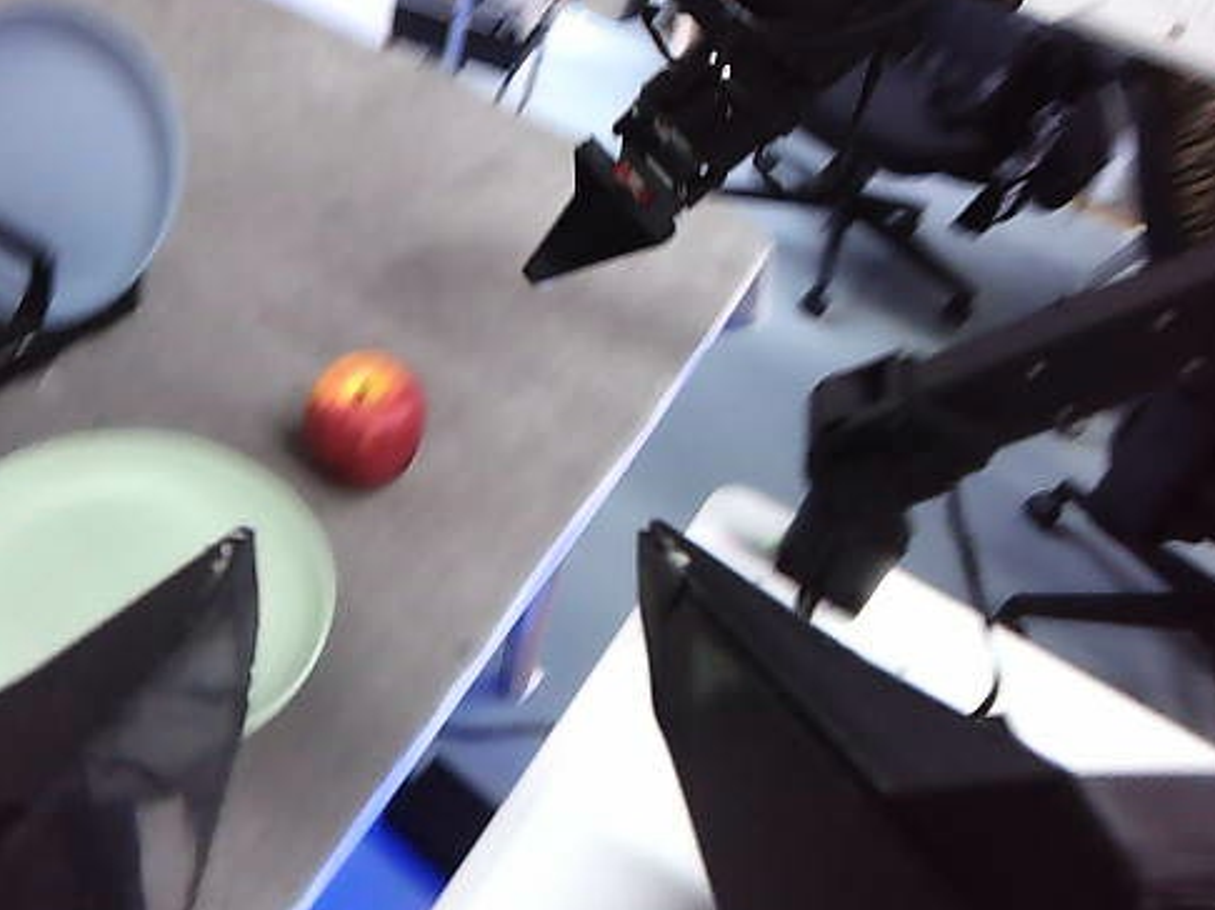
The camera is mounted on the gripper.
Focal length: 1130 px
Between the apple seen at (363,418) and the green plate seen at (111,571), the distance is 6 inches.
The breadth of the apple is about 3 inches.
